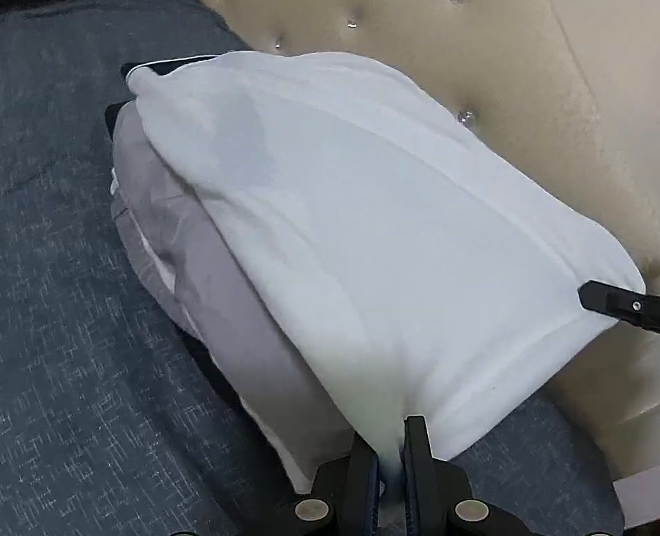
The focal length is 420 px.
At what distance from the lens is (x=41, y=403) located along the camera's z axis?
0.767ft

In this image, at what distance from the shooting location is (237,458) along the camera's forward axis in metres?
0.263

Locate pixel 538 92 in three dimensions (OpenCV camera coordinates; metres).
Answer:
(0.193, -0.175, 0.349)

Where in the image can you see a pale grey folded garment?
(222, 286)

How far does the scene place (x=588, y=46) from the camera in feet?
1.008

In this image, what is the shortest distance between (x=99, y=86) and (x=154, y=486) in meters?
0.457

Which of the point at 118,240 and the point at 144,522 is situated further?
the point at 118,240

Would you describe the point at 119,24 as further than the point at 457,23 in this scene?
Yes

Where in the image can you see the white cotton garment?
(373,231)

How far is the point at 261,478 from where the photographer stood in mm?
259

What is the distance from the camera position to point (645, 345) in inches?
13.83

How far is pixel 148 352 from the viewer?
0.941ft

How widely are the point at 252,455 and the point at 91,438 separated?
114mm

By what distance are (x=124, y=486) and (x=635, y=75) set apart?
52.2 cm

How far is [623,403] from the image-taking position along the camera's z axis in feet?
1.246

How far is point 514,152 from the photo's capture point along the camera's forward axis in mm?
384

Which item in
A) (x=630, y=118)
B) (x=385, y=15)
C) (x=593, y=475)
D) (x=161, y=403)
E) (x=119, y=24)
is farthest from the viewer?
(x=119, y=24)

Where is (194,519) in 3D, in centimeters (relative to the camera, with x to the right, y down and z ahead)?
(-9.2, 15.5, 22.6)

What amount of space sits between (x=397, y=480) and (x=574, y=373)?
423 mm
